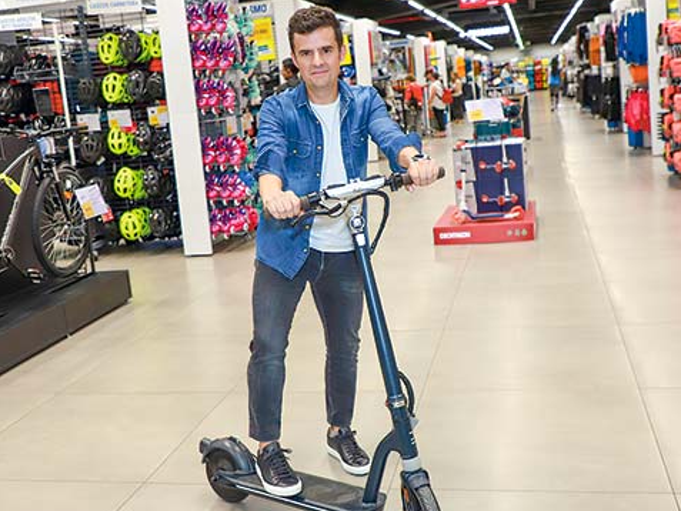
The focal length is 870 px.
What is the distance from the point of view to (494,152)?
7518 millimetres

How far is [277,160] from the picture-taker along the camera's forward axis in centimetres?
265

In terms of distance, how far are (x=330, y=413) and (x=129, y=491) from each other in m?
0.79

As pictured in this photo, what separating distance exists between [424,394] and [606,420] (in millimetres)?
808

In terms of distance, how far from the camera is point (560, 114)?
85.7 feet

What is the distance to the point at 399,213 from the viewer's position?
31.6 feet

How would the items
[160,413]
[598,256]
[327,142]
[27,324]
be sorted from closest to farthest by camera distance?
[327,142], [160,413], [27,324], [598,256]

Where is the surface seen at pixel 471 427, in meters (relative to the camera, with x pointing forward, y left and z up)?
(3.53, -0.53, -0.69)

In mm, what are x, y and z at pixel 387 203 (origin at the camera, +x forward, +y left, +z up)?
(2675, -144, 159)

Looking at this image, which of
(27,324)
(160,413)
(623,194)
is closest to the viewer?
(160,413)

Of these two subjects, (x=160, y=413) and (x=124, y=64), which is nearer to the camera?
(x=160, y=413)

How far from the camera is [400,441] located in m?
2.50

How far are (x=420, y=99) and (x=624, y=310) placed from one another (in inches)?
633

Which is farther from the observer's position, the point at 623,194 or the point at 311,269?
the point at 623,194

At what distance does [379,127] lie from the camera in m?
2.79

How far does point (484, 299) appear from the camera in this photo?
18.2 ft

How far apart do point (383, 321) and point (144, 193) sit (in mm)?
6066

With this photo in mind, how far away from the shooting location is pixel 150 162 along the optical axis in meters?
8.38

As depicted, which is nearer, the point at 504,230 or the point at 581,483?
the point at 581,483

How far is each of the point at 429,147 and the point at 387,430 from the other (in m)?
15.0

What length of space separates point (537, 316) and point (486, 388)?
123 centimetres

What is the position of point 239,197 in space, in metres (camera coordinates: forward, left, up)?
(8.10, 0.94, 0.54)

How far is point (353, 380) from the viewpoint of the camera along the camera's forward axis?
3.09 metres
